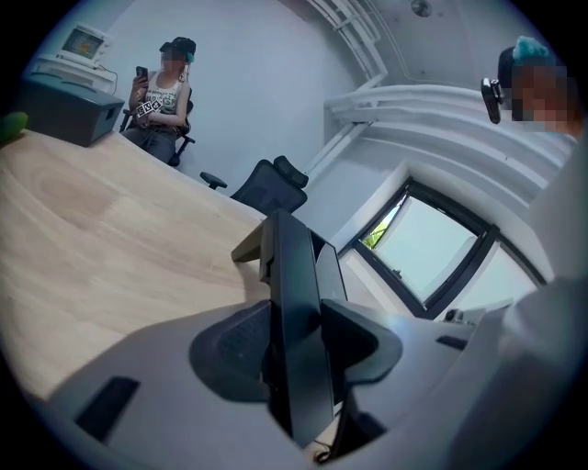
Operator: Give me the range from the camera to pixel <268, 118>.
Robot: 127.2 cm
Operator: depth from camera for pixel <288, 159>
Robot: 162.4 cm
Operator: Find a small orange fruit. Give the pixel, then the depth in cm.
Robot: No small orange fruit in view
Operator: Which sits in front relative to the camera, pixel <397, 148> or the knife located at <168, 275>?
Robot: Not in this picture
